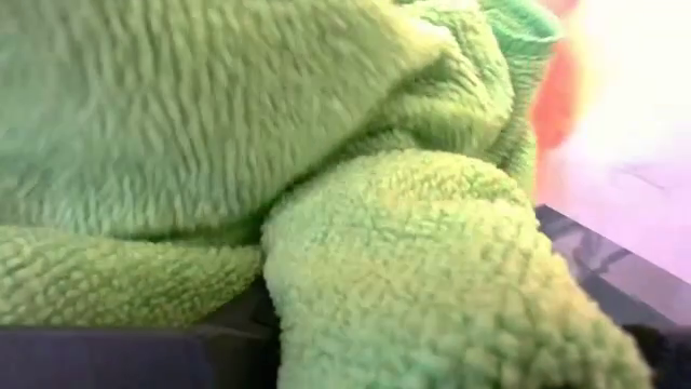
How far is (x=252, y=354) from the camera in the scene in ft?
0.156

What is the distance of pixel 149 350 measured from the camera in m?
0.036
